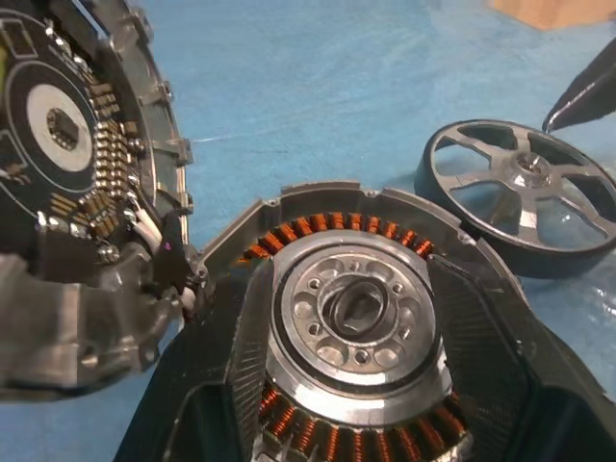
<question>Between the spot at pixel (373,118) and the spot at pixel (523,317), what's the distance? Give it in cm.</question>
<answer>17.6 centimeters</answer>
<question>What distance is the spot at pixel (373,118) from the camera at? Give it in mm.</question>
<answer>226 millimeters</answer>
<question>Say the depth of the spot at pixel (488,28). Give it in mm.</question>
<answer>333 millimeters</answer>
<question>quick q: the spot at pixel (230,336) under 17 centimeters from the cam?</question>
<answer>yes</answer>
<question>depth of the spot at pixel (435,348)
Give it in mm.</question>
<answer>100 millimeters</answer>
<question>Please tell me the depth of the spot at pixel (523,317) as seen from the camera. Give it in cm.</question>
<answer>7.1 centimeters</answer>
